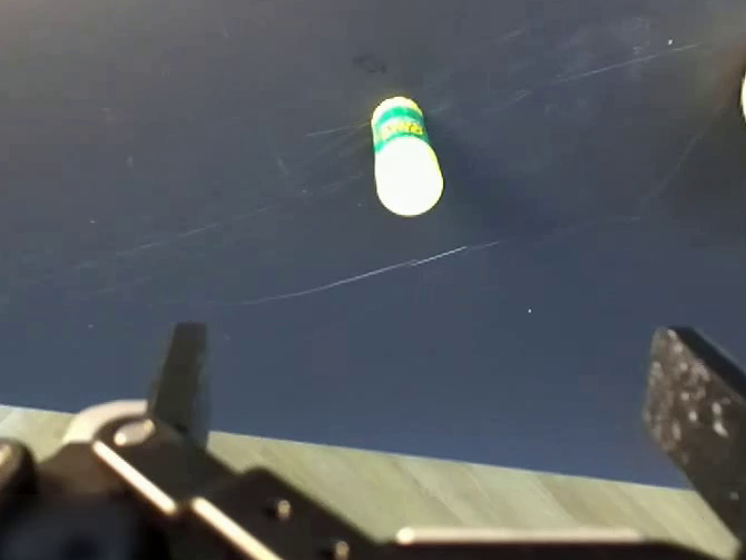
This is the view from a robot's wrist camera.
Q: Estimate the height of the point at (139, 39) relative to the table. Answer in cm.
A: 0.0 centimeters
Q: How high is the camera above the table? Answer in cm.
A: 48.2 centimeters
